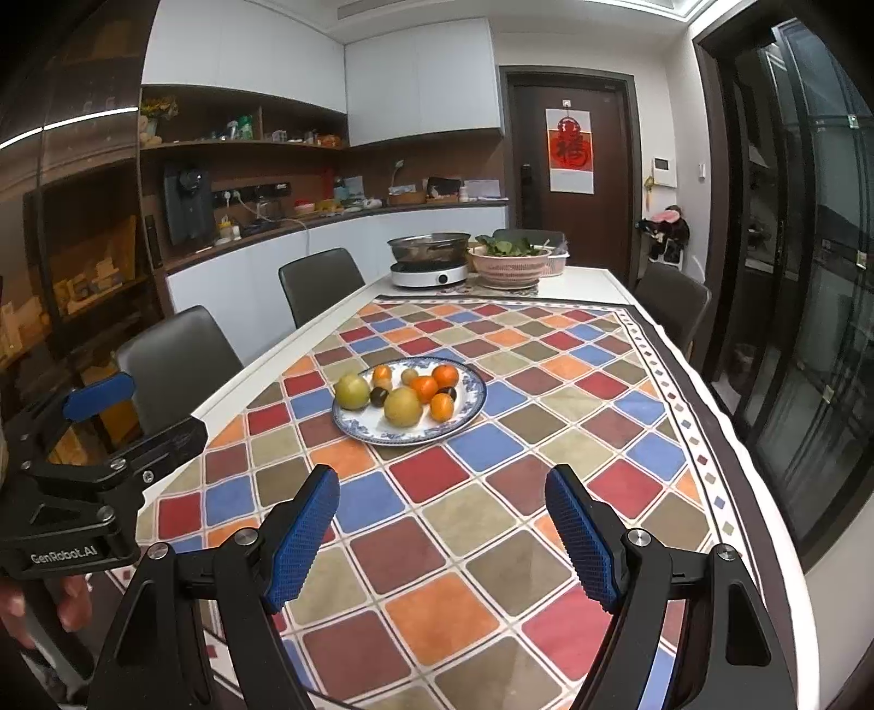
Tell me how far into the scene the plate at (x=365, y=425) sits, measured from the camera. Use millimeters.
429 millimetres
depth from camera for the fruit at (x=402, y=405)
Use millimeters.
407 millimetres
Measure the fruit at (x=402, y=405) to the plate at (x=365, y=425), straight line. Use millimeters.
63 millimetres
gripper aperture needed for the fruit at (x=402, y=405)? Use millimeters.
46 millimetres
